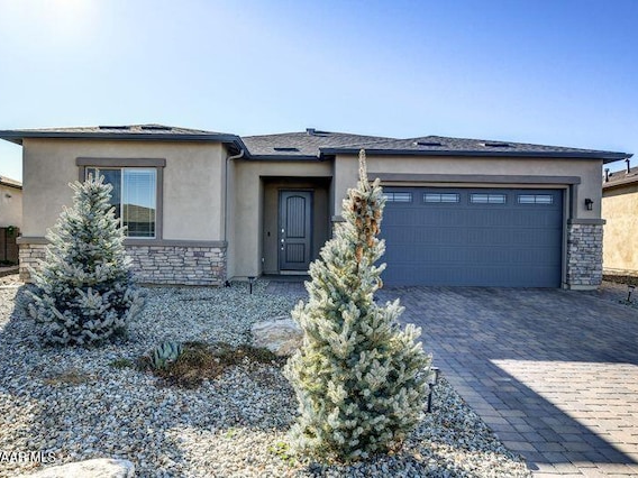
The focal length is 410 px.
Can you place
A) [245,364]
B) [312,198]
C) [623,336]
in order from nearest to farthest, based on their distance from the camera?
[245,364] < [623,336] < [312,198]

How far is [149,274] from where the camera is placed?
9.18 metres

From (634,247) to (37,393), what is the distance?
1797 cm

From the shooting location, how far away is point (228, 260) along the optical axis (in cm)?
1009

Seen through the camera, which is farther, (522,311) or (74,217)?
(522,311)

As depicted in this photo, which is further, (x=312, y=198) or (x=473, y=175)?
(x=312, y=198)

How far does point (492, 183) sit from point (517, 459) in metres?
8.51

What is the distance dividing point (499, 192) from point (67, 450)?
10.2 m

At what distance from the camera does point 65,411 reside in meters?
3.09

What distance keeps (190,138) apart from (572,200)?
9.16 m

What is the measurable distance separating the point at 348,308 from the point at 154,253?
7807 mm

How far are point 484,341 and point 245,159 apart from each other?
744 cm

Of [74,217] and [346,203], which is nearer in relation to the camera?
[346,203]

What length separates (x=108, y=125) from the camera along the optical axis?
10447mm

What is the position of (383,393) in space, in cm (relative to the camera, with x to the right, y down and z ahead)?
(38, 91, 245)

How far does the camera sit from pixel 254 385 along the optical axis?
12.5ft

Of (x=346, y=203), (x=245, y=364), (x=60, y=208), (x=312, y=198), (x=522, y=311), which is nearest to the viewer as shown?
(x=346, y=203)

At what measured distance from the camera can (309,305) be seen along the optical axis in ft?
8.38

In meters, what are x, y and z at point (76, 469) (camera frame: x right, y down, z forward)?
(-1.25, 1.19, 2.08)

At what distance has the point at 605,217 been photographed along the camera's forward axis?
16556 millimetres

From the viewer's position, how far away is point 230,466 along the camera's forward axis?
99.5 inches

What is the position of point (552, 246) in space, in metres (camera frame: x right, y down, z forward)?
(5.78, 0.18, 10.39)

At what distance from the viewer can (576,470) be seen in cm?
265
